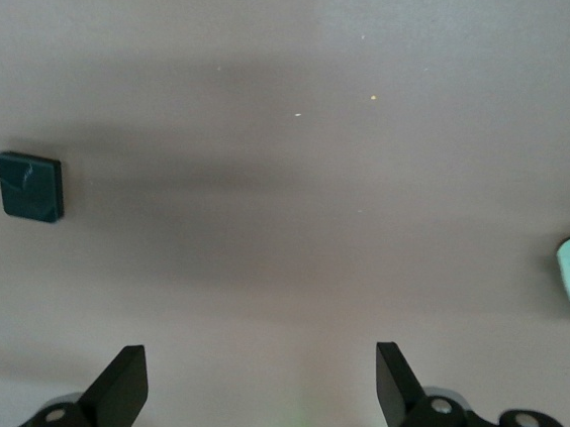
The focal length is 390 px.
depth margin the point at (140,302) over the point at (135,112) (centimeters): 11.3
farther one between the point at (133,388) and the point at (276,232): point at (276,232)
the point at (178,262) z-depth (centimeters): 52.6
